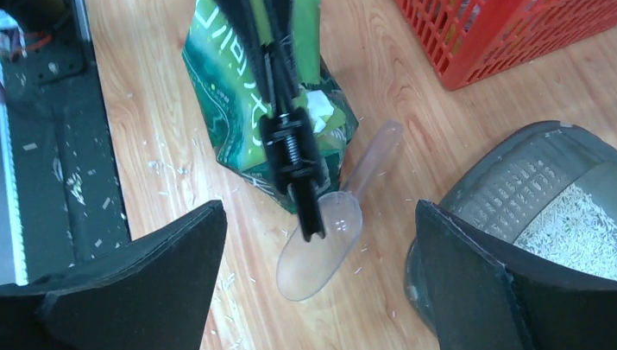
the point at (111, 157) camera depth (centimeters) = 46.1
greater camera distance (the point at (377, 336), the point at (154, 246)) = point at (377, 336)
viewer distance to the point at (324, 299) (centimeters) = 40.3
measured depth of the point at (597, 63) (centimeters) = 45.3
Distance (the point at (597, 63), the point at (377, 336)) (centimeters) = 43.5
